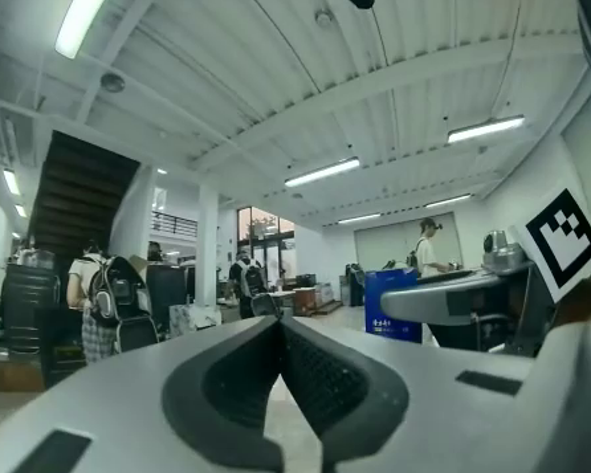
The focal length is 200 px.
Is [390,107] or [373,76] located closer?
[373,76]

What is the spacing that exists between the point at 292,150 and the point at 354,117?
1.039 m

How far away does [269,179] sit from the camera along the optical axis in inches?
148.45

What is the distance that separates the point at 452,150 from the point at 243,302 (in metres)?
4.211

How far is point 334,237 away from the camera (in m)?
7.092

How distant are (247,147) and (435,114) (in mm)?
2612

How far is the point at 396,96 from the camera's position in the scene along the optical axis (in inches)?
75.41

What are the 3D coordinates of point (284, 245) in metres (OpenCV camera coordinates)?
(-0.391, 0.330, 7.022)

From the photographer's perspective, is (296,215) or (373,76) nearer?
(373,76)

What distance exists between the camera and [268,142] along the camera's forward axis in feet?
8.671

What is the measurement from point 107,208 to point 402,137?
200.66 inches

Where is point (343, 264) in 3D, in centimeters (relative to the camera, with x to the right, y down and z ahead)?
(168.1, 97.6, 693.0)

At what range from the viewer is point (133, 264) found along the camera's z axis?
82.50 inches

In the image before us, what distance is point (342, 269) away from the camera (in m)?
6.956

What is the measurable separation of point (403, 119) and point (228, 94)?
2264mm

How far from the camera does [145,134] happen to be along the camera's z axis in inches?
79.40

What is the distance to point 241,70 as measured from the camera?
148.6 cm

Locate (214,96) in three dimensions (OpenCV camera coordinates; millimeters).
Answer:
(-843, -1477, 1713)

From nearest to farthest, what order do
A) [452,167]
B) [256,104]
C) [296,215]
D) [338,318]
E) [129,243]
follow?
[256,104]
[129,243]
[452,167]
[338,318]
[296,215]

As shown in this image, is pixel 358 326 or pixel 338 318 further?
pixel 338 318

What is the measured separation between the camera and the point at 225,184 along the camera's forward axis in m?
3.456

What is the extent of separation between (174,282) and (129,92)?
250.0cm

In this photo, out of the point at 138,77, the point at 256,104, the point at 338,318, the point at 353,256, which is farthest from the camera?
the point at 353,256
